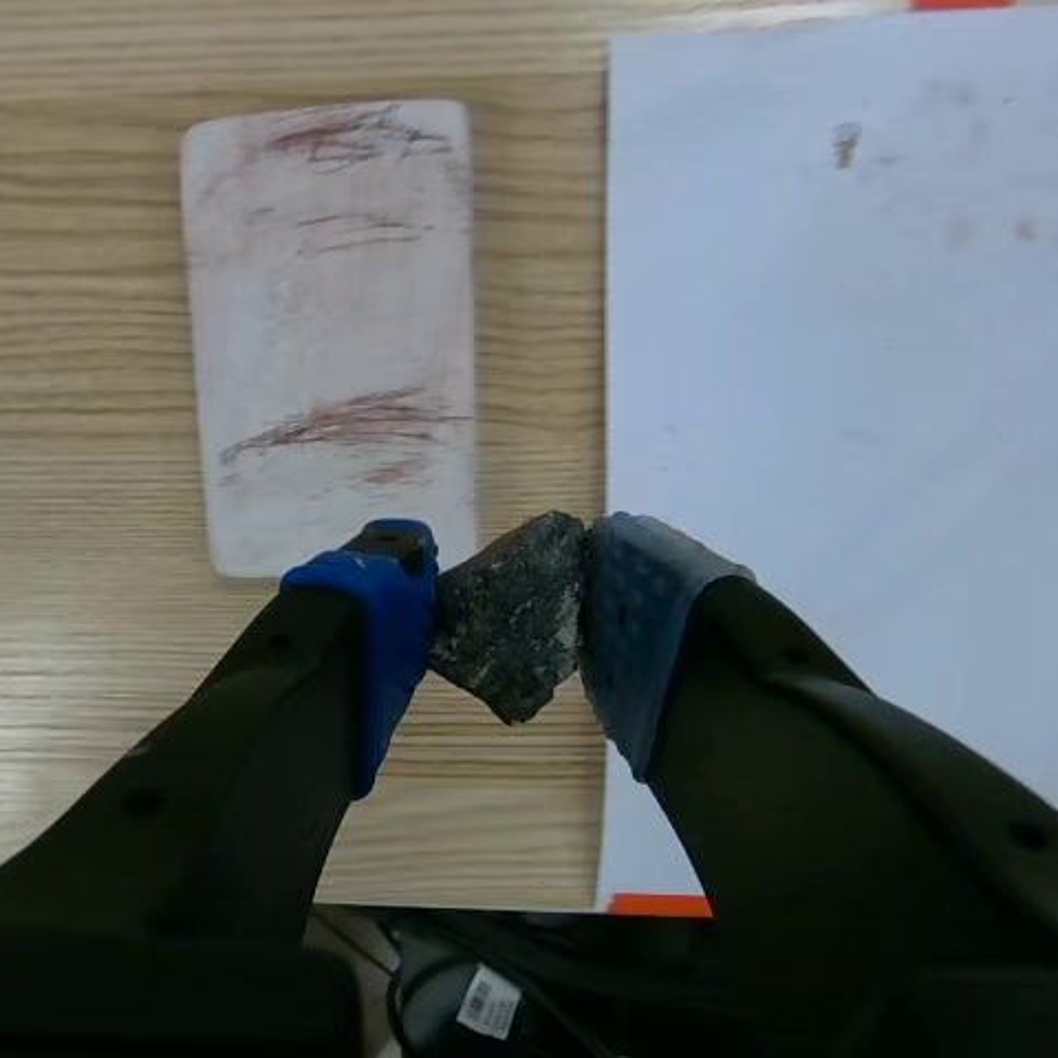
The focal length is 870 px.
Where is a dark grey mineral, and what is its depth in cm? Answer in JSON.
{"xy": [508, 642], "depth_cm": 12.9}
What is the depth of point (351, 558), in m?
0.11
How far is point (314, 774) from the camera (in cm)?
10.0
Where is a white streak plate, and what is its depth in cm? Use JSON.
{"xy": [331, 329], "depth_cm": 18.5}
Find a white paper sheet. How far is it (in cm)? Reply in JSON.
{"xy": [867, 397], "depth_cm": 19.1}
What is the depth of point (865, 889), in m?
0.08
